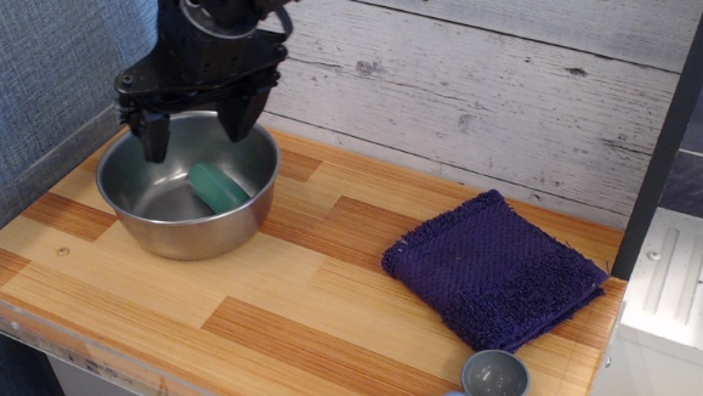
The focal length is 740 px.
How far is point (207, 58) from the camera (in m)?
0.38
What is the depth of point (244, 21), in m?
0.36
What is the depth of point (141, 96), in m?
0.39
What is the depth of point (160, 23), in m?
0.40
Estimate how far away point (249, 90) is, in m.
0.43
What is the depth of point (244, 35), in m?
0.36
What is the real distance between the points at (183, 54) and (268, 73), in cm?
6.4
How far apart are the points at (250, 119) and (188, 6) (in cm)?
10.0
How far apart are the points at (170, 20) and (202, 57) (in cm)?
3.1
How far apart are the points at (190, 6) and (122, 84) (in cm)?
5.5
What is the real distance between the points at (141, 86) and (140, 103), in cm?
1.4
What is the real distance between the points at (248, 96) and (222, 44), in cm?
5.7
